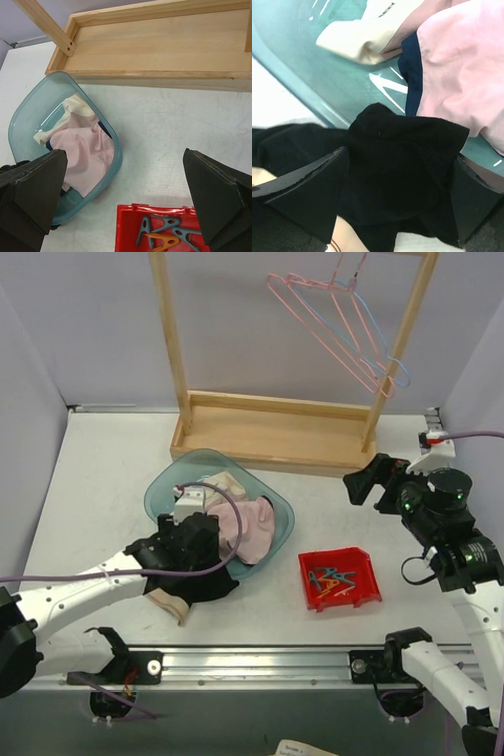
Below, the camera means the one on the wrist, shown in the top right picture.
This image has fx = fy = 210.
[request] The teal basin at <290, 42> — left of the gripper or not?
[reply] yep
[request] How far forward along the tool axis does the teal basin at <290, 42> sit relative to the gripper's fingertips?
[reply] ~5.9 inches
